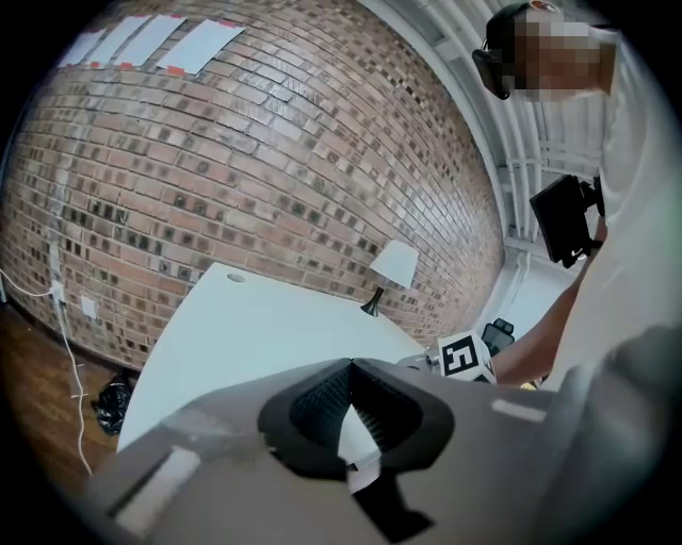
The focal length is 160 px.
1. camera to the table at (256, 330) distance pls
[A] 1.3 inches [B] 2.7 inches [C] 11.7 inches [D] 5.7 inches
C
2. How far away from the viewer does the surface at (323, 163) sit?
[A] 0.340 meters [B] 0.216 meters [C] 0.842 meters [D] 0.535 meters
D
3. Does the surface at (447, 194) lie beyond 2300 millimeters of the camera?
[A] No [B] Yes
A
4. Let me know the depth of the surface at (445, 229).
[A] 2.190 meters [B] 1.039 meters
B
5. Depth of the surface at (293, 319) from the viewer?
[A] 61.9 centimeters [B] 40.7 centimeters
B
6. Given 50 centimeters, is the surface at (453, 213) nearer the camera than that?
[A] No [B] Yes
A
